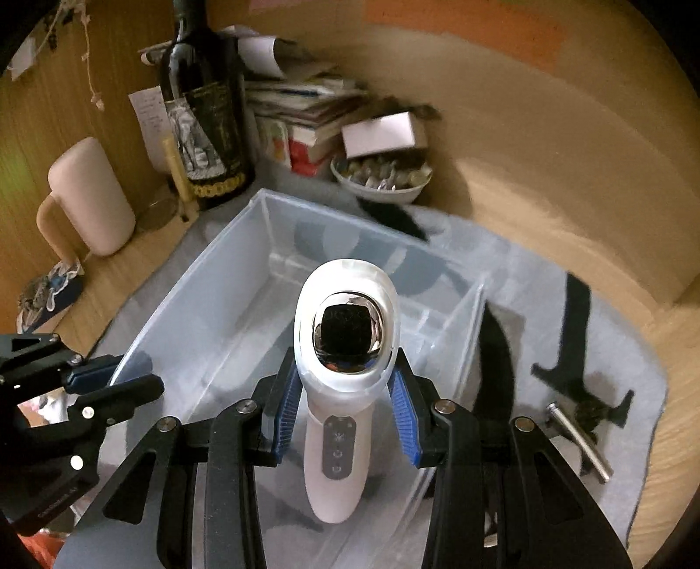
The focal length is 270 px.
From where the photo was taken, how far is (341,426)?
0.371 feet

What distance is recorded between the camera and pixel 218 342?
7.45 inches

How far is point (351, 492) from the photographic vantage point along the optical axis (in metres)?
0.116

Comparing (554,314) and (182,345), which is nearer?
(182,345)

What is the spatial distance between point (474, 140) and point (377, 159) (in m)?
0.114

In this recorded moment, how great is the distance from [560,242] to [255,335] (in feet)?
1.151

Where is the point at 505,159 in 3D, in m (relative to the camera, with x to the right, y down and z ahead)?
(0.178, -0.144, 0.230)

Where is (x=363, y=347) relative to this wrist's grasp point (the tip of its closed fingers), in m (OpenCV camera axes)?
(0.007, -0.016, -0.031)

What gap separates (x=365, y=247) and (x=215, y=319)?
0.381 feet

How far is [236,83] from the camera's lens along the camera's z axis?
17.2 centimetres

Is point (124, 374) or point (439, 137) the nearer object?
point (124, 374)

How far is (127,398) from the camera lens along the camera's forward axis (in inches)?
3.77

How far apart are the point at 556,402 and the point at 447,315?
0.432ft

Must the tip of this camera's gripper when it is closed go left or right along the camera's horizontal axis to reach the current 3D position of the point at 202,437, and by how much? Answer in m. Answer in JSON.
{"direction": "left", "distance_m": 0.044}

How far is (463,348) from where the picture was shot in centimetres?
12.6

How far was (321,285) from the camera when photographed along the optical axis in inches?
4.10

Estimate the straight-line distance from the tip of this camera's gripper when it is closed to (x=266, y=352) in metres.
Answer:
0.083

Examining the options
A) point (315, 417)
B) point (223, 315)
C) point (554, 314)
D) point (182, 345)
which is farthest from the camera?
point (554, 314)

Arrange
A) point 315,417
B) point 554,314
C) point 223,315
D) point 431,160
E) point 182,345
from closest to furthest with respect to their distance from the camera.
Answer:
point 315,417 → point 182,345 → point 223,315 → point 554,314 → point 431,160

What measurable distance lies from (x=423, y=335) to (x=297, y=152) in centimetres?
21.2

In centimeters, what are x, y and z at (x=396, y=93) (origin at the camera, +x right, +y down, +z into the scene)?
(6.0, -22.4, 24.3)

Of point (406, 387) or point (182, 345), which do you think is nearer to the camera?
point (406, 387)

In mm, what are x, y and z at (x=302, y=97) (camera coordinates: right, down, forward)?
(-36, -173, 196)

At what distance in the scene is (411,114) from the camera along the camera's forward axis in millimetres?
209

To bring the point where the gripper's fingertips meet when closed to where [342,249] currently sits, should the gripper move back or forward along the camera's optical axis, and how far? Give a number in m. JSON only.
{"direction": "forward", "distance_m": 0.057}

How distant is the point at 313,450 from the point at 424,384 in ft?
0.223

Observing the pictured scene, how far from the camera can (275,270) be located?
0.735ft
